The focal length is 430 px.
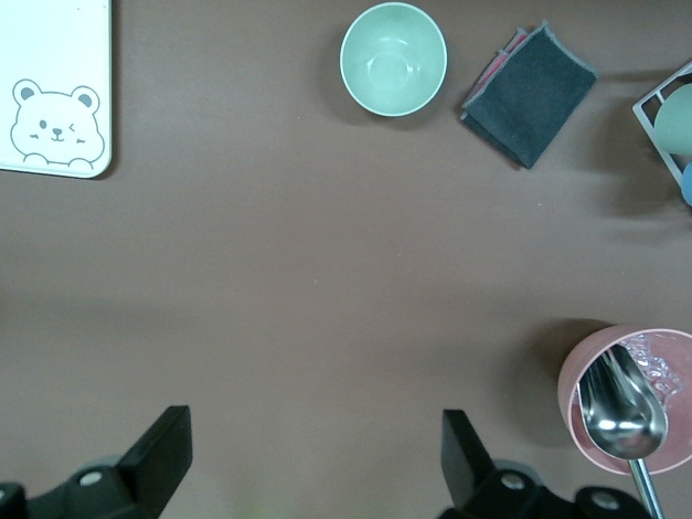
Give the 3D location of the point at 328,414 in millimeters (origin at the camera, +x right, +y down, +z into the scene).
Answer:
(-25, 221, 605)

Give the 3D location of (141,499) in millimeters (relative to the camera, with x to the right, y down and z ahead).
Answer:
(-55, 65, 114)

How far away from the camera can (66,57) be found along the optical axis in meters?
0.520

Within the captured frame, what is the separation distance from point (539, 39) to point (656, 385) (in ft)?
1.558

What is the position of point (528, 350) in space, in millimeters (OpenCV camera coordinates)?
(253, 126, 588)

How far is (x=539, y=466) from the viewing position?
24.36 inches

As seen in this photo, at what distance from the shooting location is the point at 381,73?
512mm

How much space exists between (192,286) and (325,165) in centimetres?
23.9

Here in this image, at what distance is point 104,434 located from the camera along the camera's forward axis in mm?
609

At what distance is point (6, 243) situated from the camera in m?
0.561

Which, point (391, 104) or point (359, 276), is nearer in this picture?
point (391, 104)

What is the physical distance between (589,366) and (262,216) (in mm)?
465

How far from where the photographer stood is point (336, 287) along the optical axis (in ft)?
1.877

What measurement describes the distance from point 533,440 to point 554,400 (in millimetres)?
67

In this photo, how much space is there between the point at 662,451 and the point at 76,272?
2.621ft

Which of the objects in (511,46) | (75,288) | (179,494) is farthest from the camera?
(179,494)

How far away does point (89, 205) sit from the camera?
21.76 inches

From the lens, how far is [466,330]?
583 millimetres

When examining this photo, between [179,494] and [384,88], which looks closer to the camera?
[384,88]

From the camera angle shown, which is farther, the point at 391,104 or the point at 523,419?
the point at 523,419

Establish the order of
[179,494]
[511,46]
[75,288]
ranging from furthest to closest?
[179,494] > [75,288] > [511,46]

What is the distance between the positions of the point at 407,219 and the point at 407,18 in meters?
0.231

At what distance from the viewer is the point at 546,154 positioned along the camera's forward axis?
1.776ft
